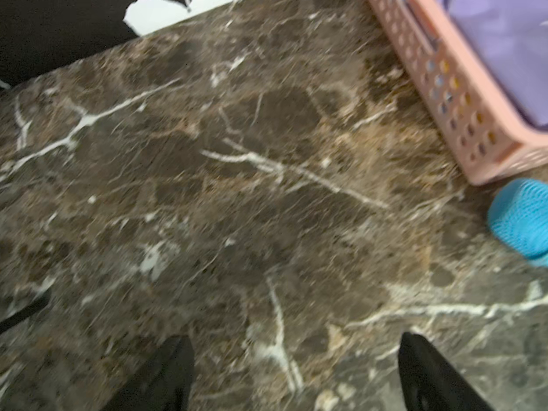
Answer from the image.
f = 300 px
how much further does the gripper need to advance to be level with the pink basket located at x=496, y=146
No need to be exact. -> Around 11 centimetres forward.
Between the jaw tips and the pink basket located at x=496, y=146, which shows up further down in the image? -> The jaw tips are further down in the image.
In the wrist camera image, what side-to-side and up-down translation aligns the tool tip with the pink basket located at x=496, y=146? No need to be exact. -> 12 centimetres right and 2 centimetres up should do it.
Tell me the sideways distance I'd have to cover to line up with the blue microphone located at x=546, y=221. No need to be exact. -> Something like 15 centimetres right.
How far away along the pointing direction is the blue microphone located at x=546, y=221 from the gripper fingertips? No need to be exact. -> 9 centimetres forward.
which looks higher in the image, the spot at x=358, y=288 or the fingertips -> The spot at x=358, y=288 is higher in the image.
